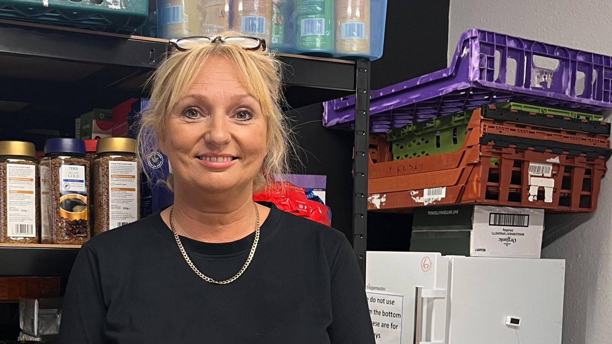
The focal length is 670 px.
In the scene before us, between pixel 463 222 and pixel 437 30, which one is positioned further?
pixel 437 30

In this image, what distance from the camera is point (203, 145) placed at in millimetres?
1188

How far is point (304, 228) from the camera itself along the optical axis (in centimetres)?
135

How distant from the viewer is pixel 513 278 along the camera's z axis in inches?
88.0

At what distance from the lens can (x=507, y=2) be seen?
291cm

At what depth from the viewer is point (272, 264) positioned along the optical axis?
1.29 metres

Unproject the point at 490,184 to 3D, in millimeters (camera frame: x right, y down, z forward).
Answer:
(593, 39, 2166)

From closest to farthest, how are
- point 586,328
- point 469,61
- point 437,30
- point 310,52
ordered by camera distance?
point 310,52 < point 469,61 < point 586,328 < point 437,30

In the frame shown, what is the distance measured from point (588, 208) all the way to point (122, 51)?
1.72m

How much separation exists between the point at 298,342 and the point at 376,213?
1653 millimetres

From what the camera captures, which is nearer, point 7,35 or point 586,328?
point 7,35

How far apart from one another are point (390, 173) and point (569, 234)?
0.70 meters

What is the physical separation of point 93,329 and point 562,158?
1.67 metres

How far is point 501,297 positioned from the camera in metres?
2.21

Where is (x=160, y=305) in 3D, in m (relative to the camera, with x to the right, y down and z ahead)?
(-0.26, 0.24, 1.22)

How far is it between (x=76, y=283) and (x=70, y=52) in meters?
0.46

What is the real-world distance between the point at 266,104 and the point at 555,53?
129 centimetres

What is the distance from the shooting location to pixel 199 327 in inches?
47.5

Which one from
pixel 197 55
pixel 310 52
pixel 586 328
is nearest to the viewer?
pixel 197 55

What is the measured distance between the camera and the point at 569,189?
235 centimetres

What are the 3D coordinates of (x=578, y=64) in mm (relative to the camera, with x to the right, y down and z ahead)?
(903, -355, 2225)

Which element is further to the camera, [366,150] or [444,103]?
[444,103]

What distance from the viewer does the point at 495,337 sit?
2.20 metres
